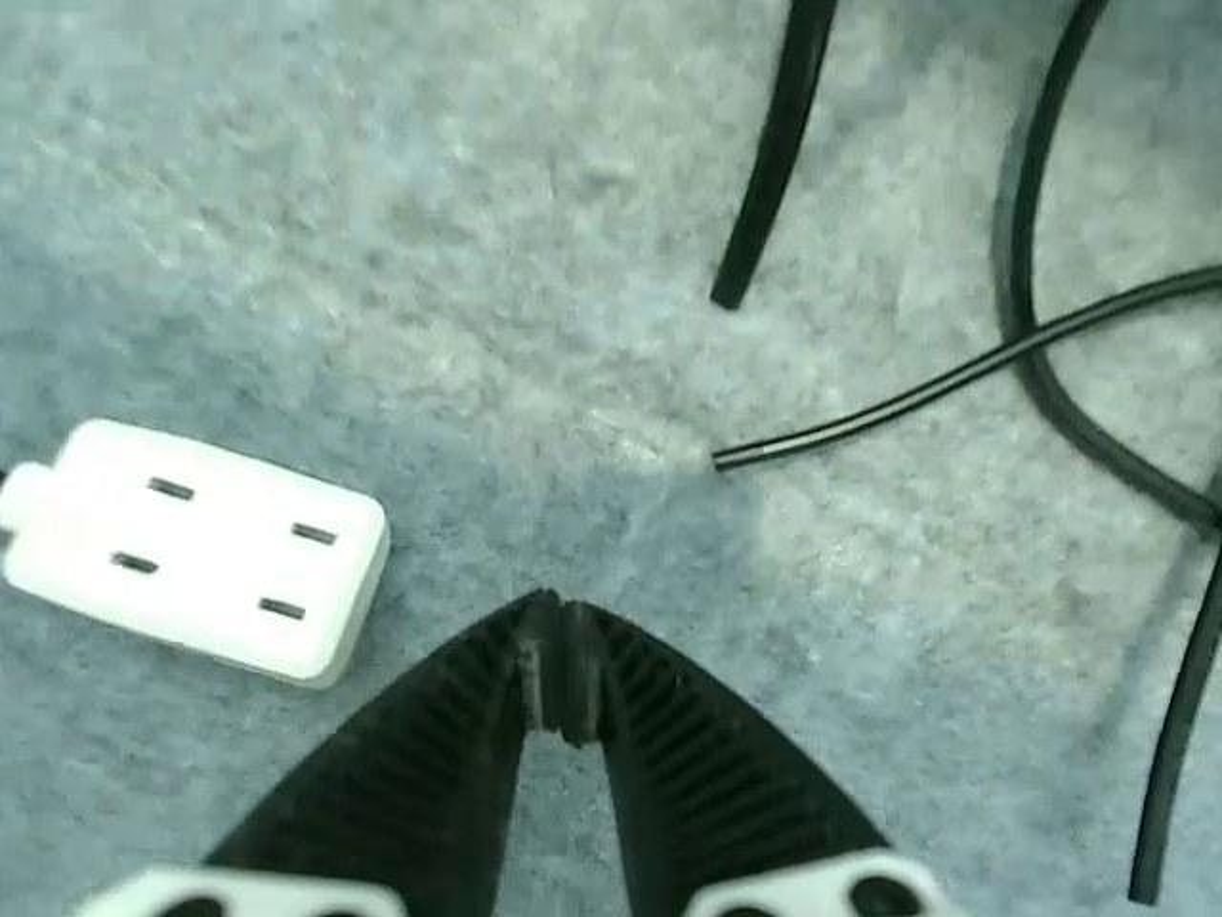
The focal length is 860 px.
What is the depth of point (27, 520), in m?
0.131
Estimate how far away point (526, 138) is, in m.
0.127
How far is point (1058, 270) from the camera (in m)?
0.135
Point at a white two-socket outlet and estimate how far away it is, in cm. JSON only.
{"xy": [193, 551], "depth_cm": 13.2}
